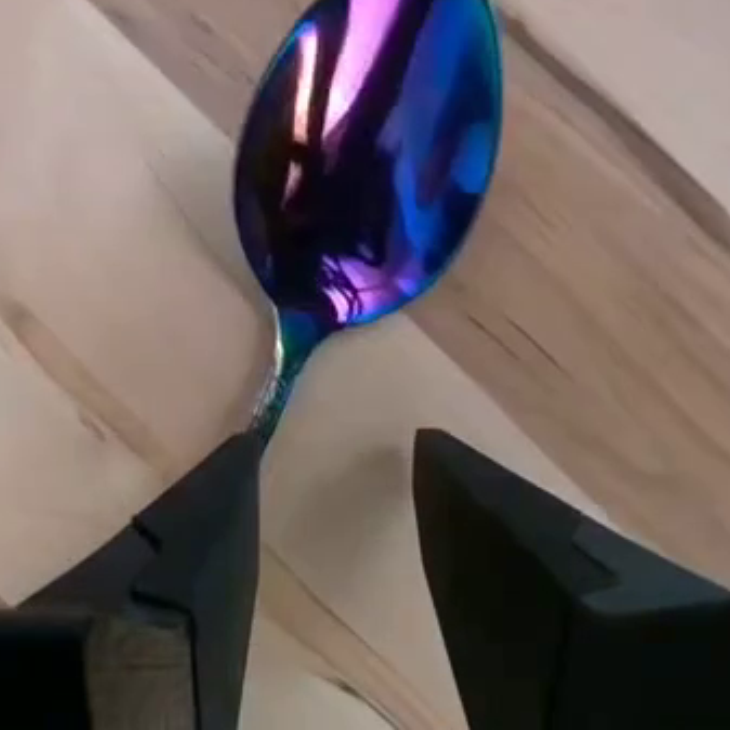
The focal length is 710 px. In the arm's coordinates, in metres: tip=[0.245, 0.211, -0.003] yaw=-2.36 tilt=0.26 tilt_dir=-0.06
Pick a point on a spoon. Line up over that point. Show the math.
Spoon: at (369, 135)
Where the gripper would land: (344, 452)
Error right in the image ~ 0.003 m
Error up in the image ~ 0.047 m
Image right, in the arm's axes = (cos(yaw), sin(yaw)) = (cos(-2.36), sin(-2.36)) = (-0.710, -0.704)
Image up, in the arm's axes = (-sin(yaw), cos(yaw)) = (0.704, -0.710)
Move = error right * image right + error up * image up = 0.003 * (-0.710, -0.704) + 0.047 * (0.704, -0.710) = (0.031, -0.035) m
New position = tip + move = (0.245, 0.211) + (0.031, -0.035) = (0.276, 0.176) m
Distance to move = sqrt(0.031**2 + (-0.035)**2) = 0.047 m
Lined up already (within 0.02 m)? 0.047 >= 0.02, so no
